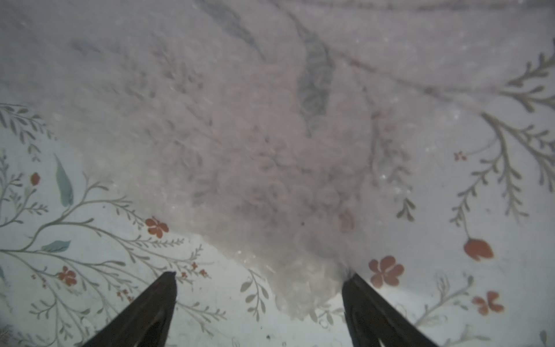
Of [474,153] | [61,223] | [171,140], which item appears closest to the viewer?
[474,153]

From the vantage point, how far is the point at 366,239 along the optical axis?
9.1 cm

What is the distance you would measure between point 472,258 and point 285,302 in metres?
0.09

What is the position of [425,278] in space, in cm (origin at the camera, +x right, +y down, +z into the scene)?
(7.4, 4.6, 8.8)

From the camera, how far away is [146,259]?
0.12 meters

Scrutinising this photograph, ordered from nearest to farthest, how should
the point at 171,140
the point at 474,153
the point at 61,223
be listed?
1. the point at 474,153
2. the point at 171,140
3. the point at 61,223

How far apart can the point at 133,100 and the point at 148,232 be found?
7.3cm

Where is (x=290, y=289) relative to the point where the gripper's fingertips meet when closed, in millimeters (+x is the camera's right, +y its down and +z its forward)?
(14, 9, 10)

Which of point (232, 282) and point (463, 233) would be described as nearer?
point (463, 233)

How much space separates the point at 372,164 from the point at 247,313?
10.4 cm

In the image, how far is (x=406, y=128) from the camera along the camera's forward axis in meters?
0.08

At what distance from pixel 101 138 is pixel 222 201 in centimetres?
8.0

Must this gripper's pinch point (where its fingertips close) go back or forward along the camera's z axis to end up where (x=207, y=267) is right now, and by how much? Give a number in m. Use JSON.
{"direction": "forward", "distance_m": 0.019}

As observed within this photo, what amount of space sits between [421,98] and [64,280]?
24.7 centimetres

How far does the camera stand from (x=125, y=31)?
3.82 inches

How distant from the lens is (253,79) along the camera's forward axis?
0.09m

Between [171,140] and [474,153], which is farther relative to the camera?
[171,140]

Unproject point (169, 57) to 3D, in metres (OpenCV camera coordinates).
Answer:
(-0.047, -0.053, 0.095)

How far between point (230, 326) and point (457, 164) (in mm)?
141

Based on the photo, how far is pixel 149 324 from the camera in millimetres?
72

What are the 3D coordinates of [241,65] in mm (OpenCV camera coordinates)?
(-11, -45, 88)

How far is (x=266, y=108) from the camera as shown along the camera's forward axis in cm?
9.0

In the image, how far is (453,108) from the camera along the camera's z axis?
0.07 meters

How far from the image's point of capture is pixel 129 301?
0.14 meters

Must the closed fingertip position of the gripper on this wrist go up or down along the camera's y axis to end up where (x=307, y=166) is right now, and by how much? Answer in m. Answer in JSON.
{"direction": "up", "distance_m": 0.053}

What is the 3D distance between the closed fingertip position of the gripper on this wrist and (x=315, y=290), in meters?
0.03
